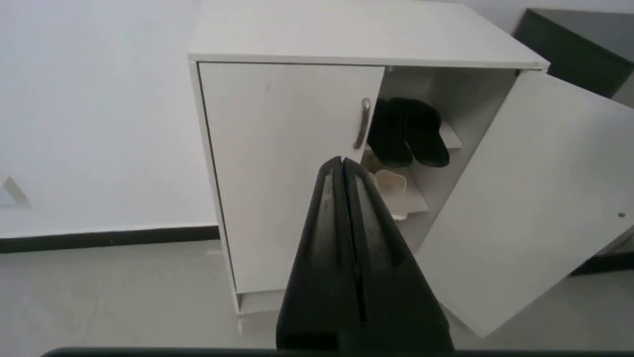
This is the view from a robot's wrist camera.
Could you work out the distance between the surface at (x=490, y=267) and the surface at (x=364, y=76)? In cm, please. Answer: about 53.5 cm
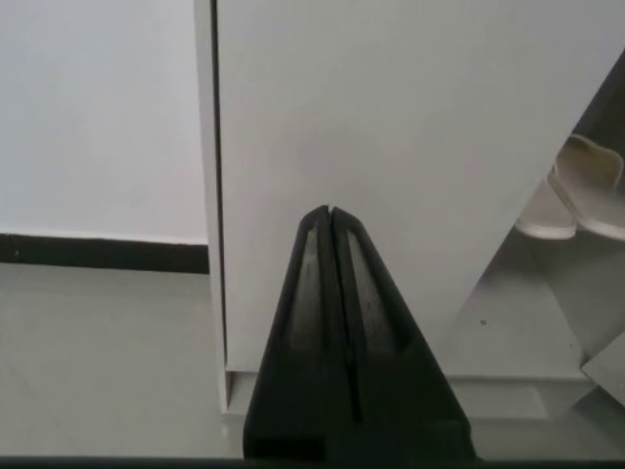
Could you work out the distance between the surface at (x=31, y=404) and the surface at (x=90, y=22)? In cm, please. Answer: about 54.7 cm
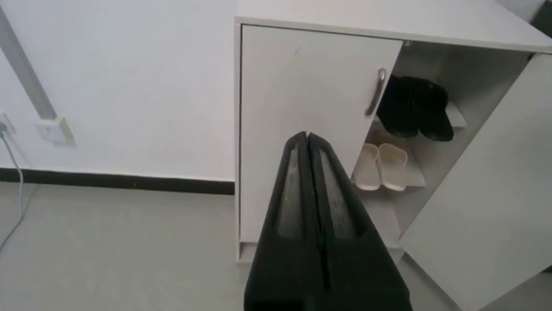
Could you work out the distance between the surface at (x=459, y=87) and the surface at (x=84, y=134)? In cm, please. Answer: about 111.0 cm
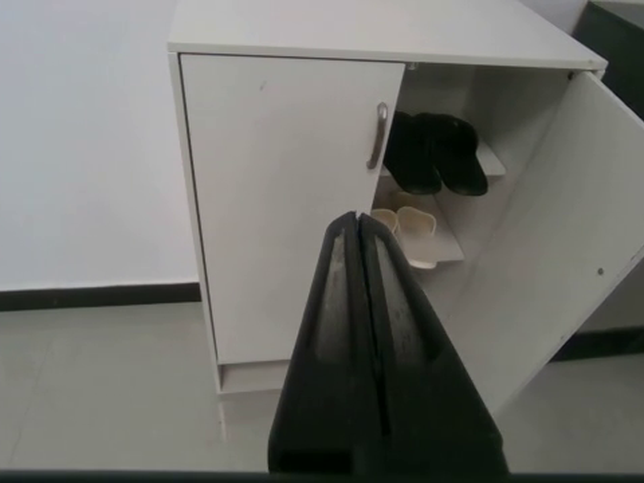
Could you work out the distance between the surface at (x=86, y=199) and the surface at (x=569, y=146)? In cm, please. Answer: about 90.4 cm
